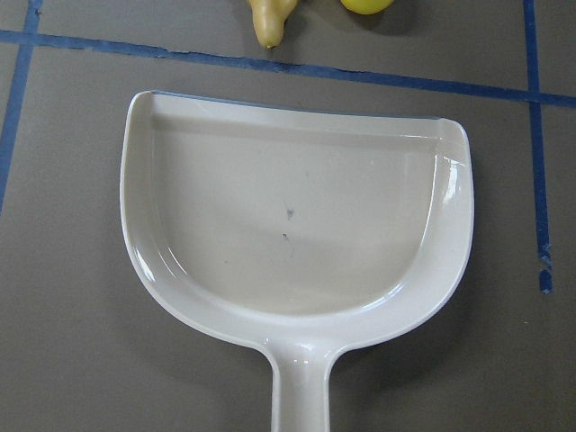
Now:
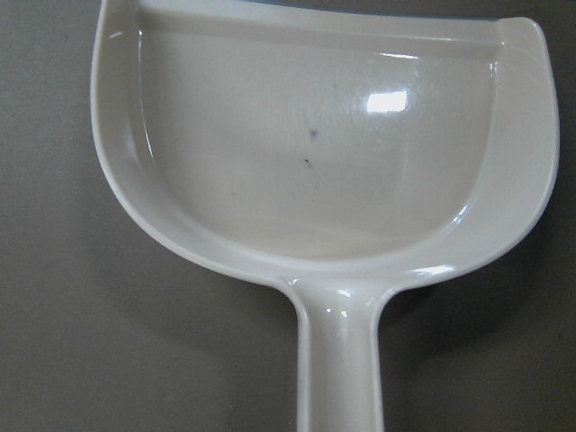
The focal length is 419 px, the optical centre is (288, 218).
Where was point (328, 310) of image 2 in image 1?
[295, 360]
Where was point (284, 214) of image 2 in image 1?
[266, 278]
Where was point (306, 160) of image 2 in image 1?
[284, 234]
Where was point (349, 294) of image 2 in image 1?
[311, 348]
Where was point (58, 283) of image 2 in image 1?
[87, 333]
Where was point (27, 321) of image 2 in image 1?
[63, 364]
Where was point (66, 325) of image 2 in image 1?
[93, 367]
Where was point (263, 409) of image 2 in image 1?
out of view
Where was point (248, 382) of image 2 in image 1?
[236, 413]
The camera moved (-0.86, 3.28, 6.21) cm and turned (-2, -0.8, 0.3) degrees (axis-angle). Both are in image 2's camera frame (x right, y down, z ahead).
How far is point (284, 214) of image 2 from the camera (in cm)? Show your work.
In image 1: (266, 278)
Lens distortion: small
With the camera's turn undone = (266, 278) rotated by (2, 0.8, -0.3) degrees = (272, 263)
Disparity in y = 263 − 214 = 49 px
Pixels from centre = 263 − 218 = 45 px
Depth = (focal length × move down − pixels from centre × move ahead) ÷ disparity = (419 × 3.28 − 45 × 6.21) ÷ 49 = (1374.32 − 279.45) ÷ 49 = 1094.87 ÷ 49 = 22.3 cm
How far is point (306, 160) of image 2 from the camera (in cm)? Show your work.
In image 1: (284, 234)
Lens distortion: small
With the camera's turn undone = (284, 234) rotated by (2, 0.8, -0.3) degrees = (290, 219)
Disparity in y = 219 − 160 = 59 px
Pixels from centre = 219 − 218 = 1 px
Depth = (focal length × move down − pixels from centre × move ahead) ÷ disparity = (419 × 3.28 − 1 × 6.21) ÷ 59 = (1374.32 − 6.21) ÷ 59 = 1368.11 ÷ 59 = 23.2 cm
